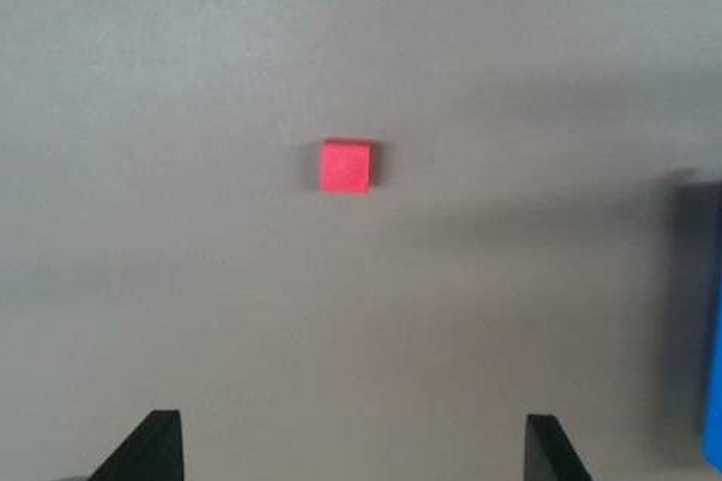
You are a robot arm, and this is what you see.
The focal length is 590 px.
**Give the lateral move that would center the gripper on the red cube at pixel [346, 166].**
2.2 cm left

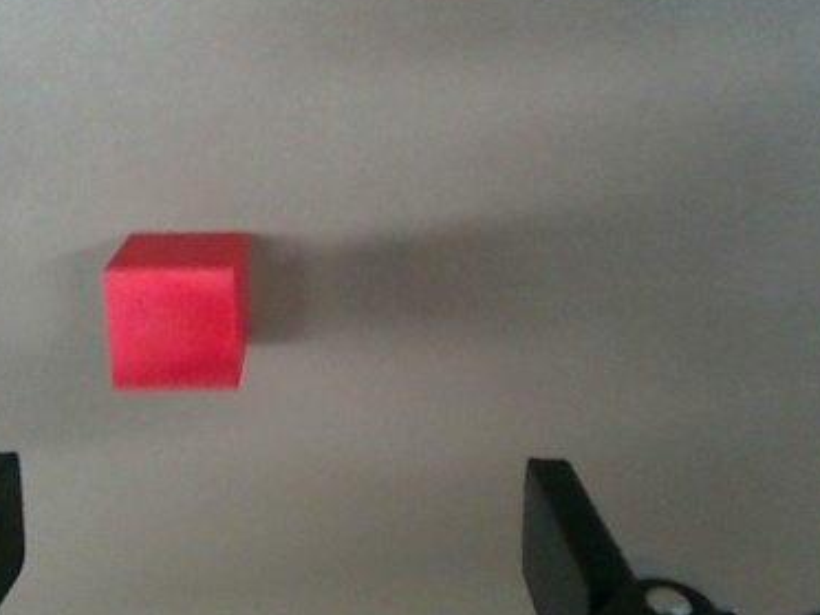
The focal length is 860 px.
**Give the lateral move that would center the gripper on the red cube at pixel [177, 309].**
2.7 cm left

